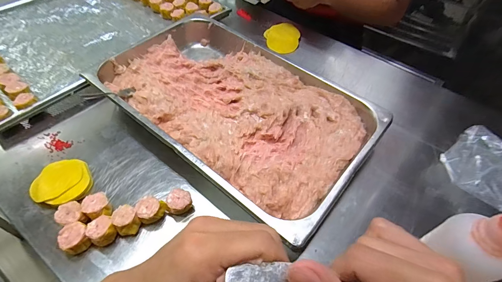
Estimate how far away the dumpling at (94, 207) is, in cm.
44.4
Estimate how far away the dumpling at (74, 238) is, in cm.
41.6
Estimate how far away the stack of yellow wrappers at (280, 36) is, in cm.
77.3
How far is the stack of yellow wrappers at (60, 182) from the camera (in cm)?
47.8
